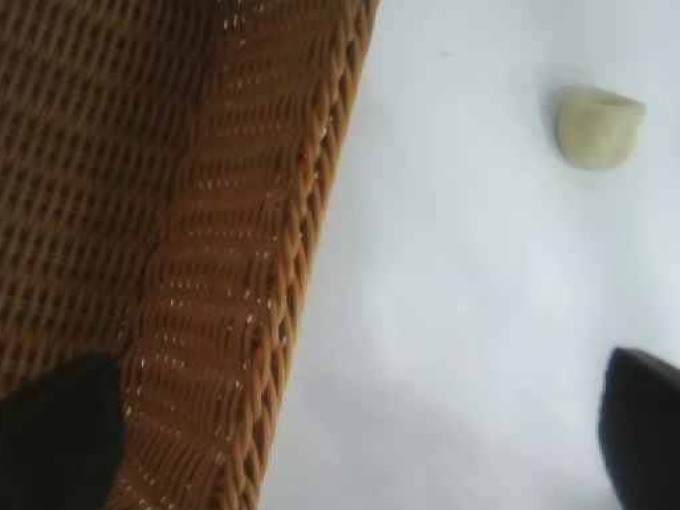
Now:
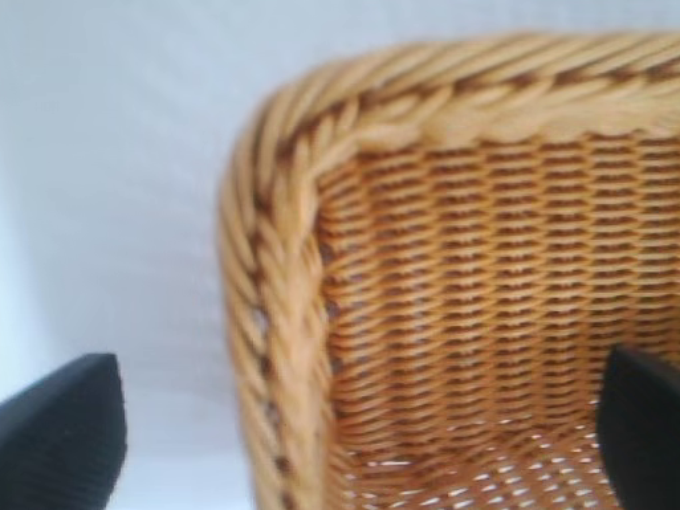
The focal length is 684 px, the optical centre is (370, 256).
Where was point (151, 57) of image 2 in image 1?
out of view
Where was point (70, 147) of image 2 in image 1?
out of view
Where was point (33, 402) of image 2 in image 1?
on the gripper
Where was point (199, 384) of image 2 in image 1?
out of view
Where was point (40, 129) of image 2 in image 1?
out of view
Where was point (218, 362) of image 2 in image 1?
out of view
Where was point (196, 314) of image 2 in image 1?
out of view
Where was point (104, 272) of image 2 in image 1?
out of view
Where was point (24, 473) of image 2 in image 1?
on the gripper
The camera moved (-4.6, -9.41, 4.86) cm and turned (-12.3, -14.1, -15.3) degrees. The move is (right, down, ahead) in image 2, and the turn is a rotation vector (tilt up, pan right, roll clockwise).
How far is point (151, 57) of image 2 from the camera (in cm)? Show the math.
Same point in image 1: out of view, so can't triangulate
Depth by eye ≈ 20.1 cm
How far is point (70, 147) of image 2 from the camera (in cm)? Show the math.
Same point in image 1: out of view, so can't triangulate
Depth by eye ≈ 20.2 cm
